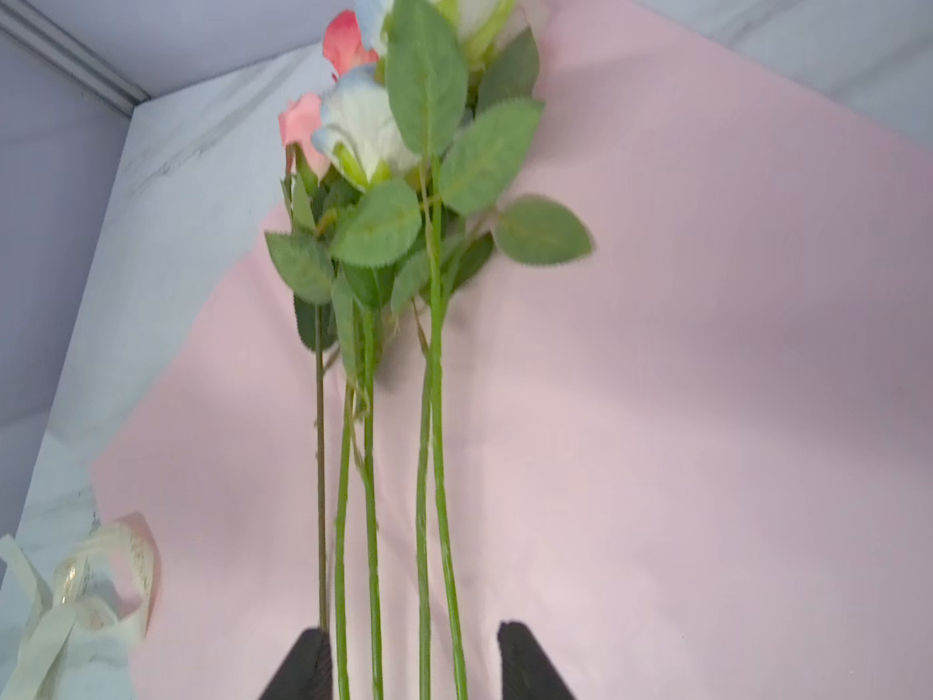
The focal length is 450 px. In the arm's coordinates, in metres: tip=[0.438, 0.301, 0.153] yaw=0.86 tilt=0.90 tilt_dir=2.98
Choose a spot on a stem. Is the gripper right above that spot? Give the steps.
Stem: pixel (344, 482)
Where the gripper would land: (565, 580)
Offset right in the image ≈ -0.118 m
Offset up in the image ≈ 0.045 m
Image right, in the arm's axes = (cos(yaw), sin(yaw)) = (cos(0.86), sin(0.86)) = (0.652, 0.758)
Image up, in the arm's axes = (-sin(yaw), cos(yaw)) = (-0.758, 0.652)
Move = offset right × image right + offset up × image up = -0.118 × (0.652, 0.758) + 0.045 × (-0.758, 0.652) = (-0.111, -0.060) m
Target = tip + move = (0.438, 0.301) + (-0.111, -0.060) = (0.327, 0.241) m
Distance to move = √((-0.111)² + (-0.060)²) = 0.126 m
Lined up (within 0.02 m)? 0.126 ≥ 0.02, so no
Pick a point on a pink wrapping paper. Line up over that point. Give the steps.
Pink wrapping paper: pixel (755, 409)
Where the gripper would land: (565, 580)
Offset right in the image ≈ 0.078 m
Offset up in the image ≈ 0.064 m
Image right, in the arm's axes = (cos(yaw), sin(yaw)) = (cos(0.86), sin(0.86)) = (0.652, 0.758)
Image up, in the arm's axes = (-sin(yaw), cos(yaw)) = (-0.758, 0.652)
Move = offset right × image right + offset up × image up = 0.078 × (0.652, 0.758) + 0.064 × (-0.758, 0.652) = (0.002, 0.101) m
Target = tip + move = (0.438, 0.301) + (0.002, 0.101) = (0.440, 0.402) m
Distance to move = √(0.002² + 0.101²) = 0.101 m
Lined up to begin with (within 0.02 m)? 0.101 ≥ 0.02, so no
